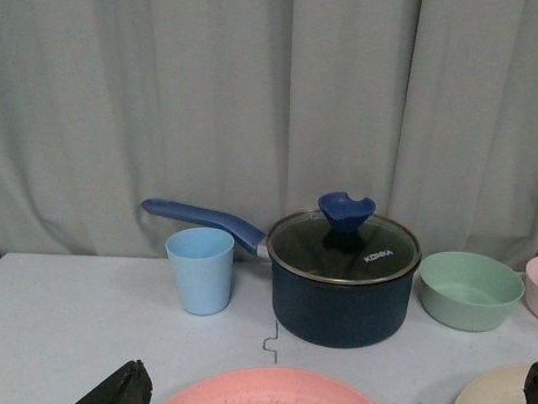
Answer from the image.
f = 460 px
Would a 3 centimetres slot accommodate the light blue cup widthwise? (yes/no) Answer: No
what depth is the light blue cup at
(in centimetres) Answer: 52.6
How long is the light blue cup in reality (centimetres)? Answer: 10.3
